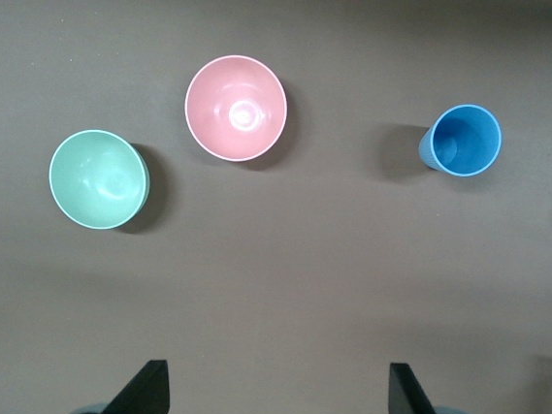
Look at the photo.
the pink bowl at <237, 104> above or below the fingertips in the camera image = above
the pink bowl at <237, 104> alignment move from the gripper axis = left: 8 cm and up: 20 cm
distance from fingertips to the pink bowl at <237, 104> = 44 cm
